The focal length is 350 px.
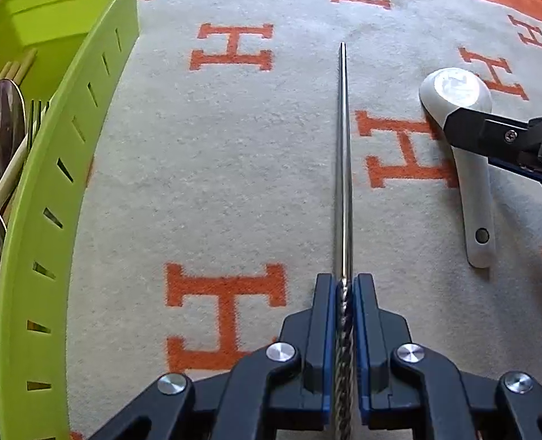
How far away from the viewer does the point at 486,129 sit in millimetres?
121

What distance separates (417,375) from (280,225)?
8.4cm

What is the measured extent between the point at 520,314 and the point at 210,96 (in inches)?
7.19

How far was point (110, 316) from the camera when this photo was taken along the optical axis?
123 millimetres

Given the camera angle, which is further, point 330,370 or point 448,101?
point 448,101

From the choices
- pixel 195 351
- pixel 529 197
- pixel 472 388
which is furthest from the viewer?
pixel 529 197

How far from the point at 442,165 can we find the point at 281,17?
13.6 cm

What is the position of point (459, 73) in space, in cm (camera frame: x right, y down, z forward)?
(10.3, -8.2, 16.1)

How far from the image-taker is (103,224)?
0.452ft

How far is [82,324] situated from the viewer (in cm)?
12.1

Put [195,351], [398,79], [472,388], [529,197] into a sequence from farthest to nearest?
[398,79] → [529,197] → [195,351] → [472,388]

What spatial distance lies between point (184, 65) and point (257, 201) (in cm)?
9.3

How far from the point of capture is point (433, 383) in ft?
0.21

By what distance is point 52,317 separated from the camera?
4.34 inches

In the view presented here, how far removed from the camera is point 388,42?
19.2 cm

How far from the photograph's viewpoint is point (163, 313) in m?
0.12

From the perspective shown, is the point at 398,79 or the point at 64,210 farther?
the point at 398,79

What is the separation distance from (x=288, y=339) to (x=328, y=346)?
0.038 ft

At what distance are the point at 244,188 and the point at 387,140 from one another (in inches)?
2.86

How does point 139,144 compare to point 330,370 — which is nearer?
point 330,370

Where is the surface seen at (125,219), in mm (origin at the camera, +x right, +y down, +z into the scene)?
(-62, 1, 139)

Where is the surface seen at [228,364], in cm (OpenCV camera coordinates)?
(-1.7, 5.2, 11.8)

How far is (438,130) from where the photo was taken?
16.3 centimetres
